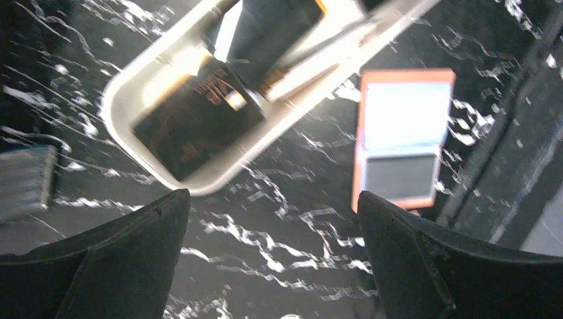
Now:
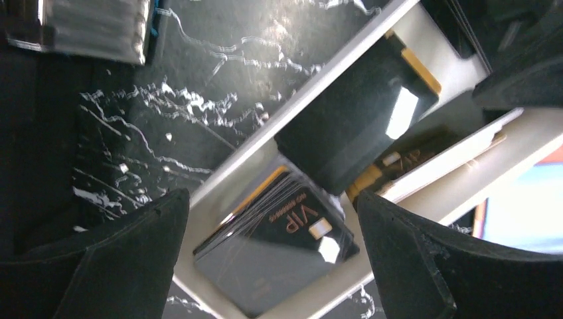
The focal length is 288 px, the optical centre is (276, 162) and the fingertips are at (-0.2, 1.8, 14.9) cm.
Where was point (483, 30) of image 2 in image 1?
out of view
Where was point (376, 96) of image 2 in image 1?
[279, 4]
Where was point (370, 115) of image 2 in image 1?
[274, 19]
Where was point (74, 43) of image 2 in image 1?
out of view
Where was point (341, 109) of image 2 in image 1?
[253, 12]
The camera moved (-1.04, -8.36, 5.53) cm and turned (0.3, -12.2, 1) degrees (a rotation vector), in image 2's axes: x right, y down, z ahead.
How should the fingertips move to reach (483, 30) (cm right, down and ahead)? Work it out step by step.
In image 1: out of view, so can't triangulate
Depth ≈ 18.2 cm
Right of the camera ≈ 13.3 cm
Down from the camera ≈ -8.5 cm
From the fingertips = (right, down, depth) − fingertips = (13.3, -8.5, 18.2) − (-0.2, 1.8, 14.9) = (13.5, -10.3, 3.3) cm
Between the fingers? no
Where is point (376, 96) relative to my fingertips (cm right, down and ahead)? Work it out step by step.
In image 1: (279, 4)
Lens distortion: small
Corrected for the turn = (279, 4) rotated by (-0.3, 12.2, -1) degrees = (338, 2)
Disparity in y = 2 − 96 = -94 px
Pixels from centre = 2 − 162 = -160 px
Depth = (focal length × move down − pixels from centre × move ahead) ÷ disparity = (288 × (-8.36) − (-160) × 5.53) ÷ (-94) = (-2407.68 − (-884.8)) ÷ (-94) = -1522.88 ÷ (-94) = 16.2 cm
Right of the camera = (x − centre x) × depth ÷ focal length = (376 − 276) × 16.2 ÷ 288 = 5.6 cm
Down from the camera = (y − centre y) × depth ÷ focal length = (96 − 162) × 16.2 ÷ 288 = -3.7 cm
From the fingertips = (right, down, depth) − fingertips = (5.6, -3.7, 16.2) − (-0.2, 1.8, 14.9) = (5.8, -5.5, 1.3) cm
Between the fingers? no
